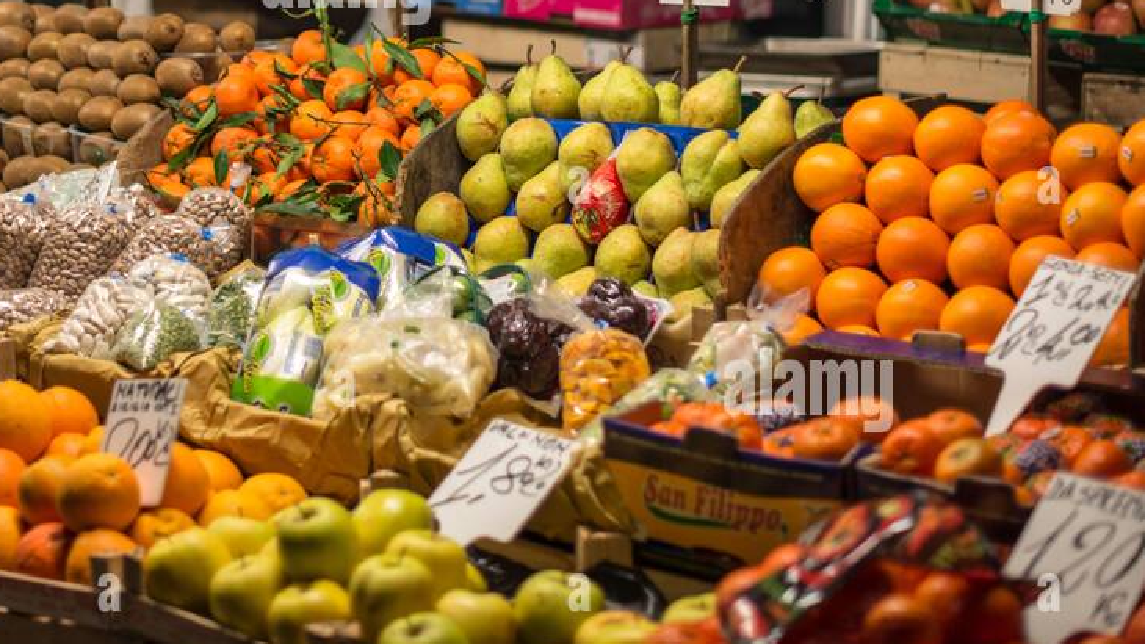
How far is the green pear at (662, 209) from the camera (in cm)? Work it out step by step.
Endpoints: (635, 226), (686, 192)
Actual size ≈ 11.2 cm
Size in pixels = √((686 − 635)² + (226 − 192)²) = 61 px
Focal length ≈ 1910 px
Depth = focal length × actual size ÷ size in pixels = 1910 × 11.2 ÷ 61 = 350.7 cm
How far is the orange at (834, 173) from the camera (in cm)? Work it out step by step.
Endpoints: (791, 177), (866, 177)
Actual size ≈ 13.1 cm
Size in pixels = 866 − 791 = 75 px
Depth = focal length × actual size ÷ size in pixels = 1910 × 13.1 ÷ 75 = 333.6 cm
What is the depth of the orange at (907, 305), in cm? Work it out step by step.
Endpoints: (875, 309), (943, 308)
Actual size ≈ 11.1 cm
Size in pixels = √((943 − 875)² + (309 − 308)²) = 68 px
Depth = focal length × actual size ÷ size in pixels = 1910 × 11.1 ÷ 68 = 311.8 cm
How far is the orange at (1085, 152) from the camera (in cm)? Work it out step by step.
Endpoints: (1050, 155), (1118, 155)
Actual size ≈ 11.4 cm
Size in pixels = 1118 − 1050 = 68 px
Depth = focal length × actual size ÷ size in pixels = 1910 × 11.4 ÷ 68 = 320.2 cm
